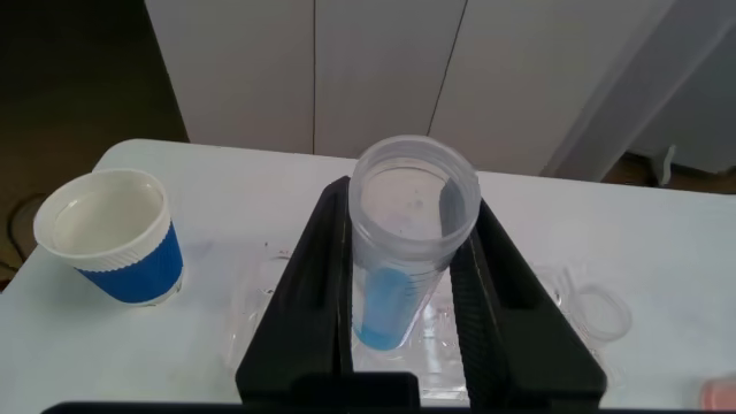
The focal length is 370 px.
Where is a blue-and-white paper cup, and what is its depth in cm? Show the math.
Pixel: (104, 225)
Edges: (87, 278), (157, 181)
Apparent size = sqrt((157 - 87)**2 + (278 - 181)**2) = 120 px
Physical size ~ 7.7 cm
Distance from the camera = focal length * physical size / apparent size = 370 * 7.7 / 120 = 23.7 cm
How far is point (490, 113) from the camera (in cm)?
105.7
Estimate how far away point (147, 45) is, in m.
1.929
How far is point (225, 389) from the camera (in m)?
0.263
